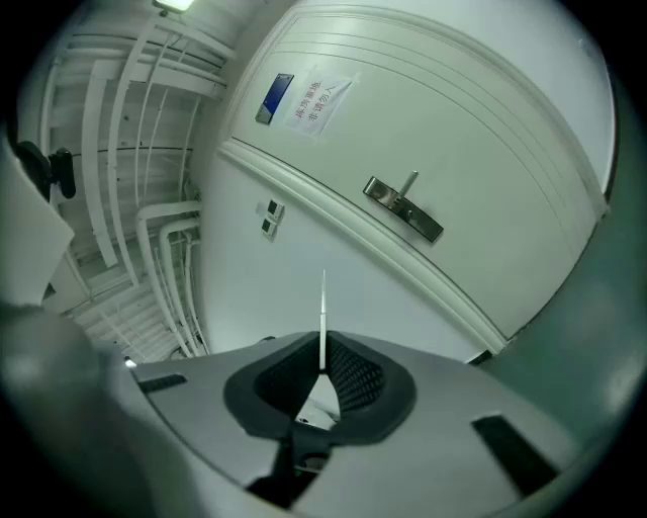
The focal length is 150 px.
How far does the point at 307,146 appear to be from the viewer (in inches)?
22.38

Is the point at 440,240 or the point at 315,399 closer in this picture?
the point at 440,240

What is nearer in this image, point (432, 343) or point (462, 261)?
point (462, 261)

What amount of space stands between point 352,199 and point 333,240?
19.3 cm

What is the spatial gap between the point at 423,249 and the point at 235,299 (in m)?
1.401

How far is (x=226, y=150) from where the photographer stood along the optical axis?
2.319ft

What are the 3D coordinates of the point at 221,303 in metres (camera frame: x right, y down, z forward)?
(-1.042, 0.464, 1.340)

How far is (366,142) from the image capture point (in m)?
0.485

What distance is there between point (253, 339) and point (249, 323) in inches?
9.20

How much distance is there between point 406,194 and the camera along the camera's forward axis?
50.0 cm

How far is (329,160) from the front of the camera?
1.837ft

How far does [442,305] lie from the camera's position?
54.8 centimetres

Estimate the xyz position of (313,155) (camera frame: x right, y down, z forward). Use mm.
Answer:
(-46, -430, 574)

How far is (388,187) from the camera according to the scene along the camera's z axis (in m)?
0.506

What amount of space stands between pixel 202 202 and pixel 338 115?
1149mm

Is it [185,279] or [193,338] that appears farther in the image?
[193,338]

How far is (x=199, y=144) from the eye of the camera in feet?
2.669

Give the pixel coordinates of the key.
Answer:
(321, 316)
